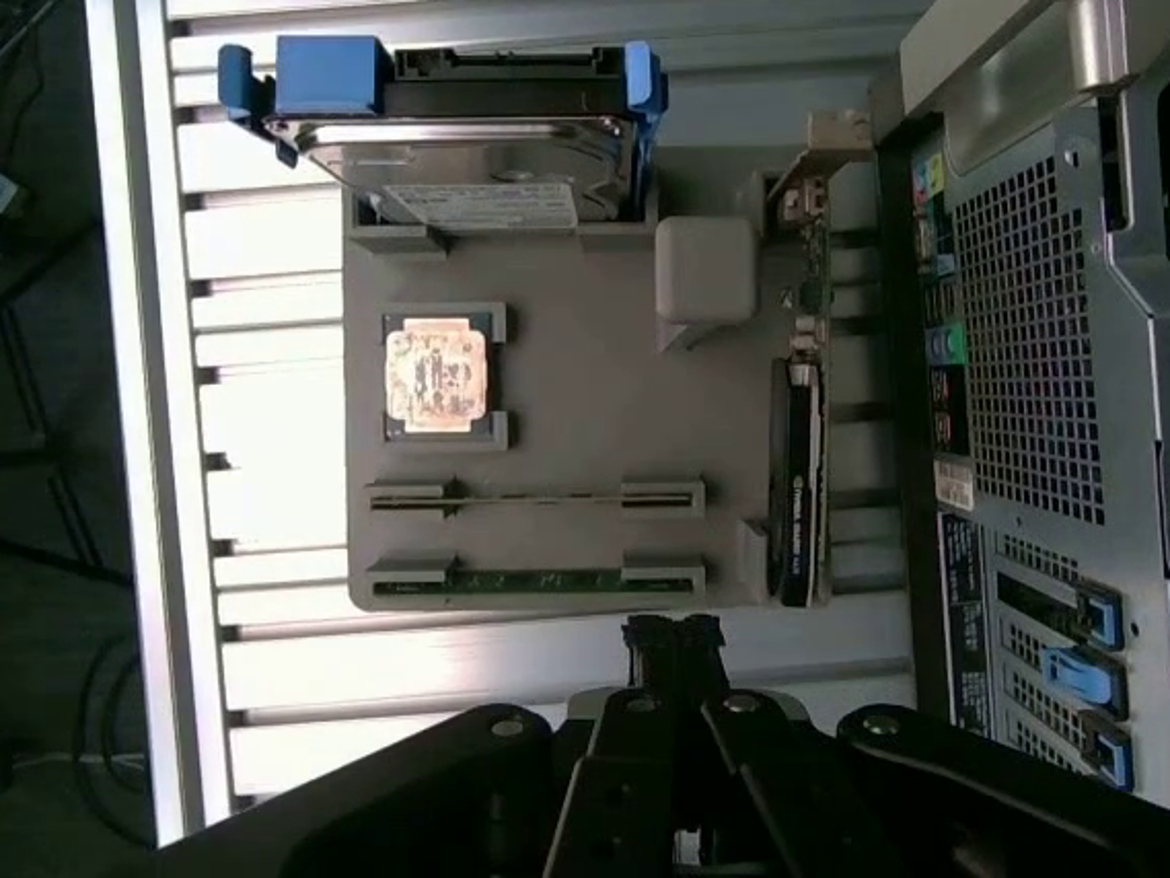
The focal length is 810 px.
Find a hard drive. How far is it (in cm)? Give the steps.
Location: (453, 142)
Opposite edges: (254, 132), (653, 141)
Span in pixels = sqrt((653 - 254)**2 + (141 - 132)**2) = 399 px
Physical span ~ 11.2 cm
Depth = focal length * physical span / span in pixels = 810 * 11.2 / 399 = 22.7 cm
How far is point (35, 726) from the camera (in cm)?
115.4
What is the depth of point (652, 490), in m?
0.341
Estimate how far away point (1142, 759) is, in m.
0.219
